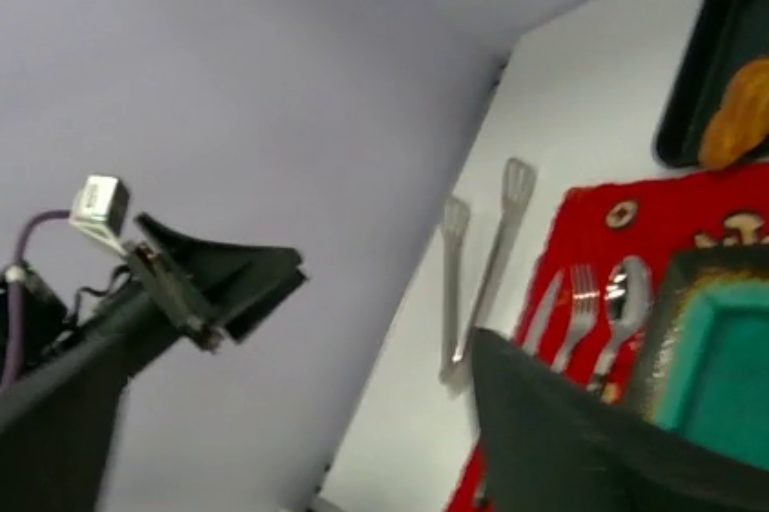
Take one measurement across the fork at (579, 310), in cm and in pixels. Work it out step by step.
Physical size ~ 8.0 cm
Endpoints: (571, 354), (589, 266)
Size in the image = sqrt((589 - 571)**2 + (354 - 266)**2) = 90 px
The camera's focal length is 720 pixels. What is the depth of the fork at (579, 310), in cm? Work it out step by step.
Depth = focal length * physical size / size in the image = 720 * 8.0 / 90 = 64.0 cm
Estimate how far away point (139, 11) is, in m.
0.89
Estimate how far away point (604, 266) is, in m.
0.61
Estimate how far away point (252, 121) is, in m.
0.94
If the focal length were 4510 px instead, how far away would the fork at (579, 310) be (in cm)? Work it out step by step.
Depth = focal length * physical size / size in the image = 4510 * 8.0 / 90 = 400.9 cm
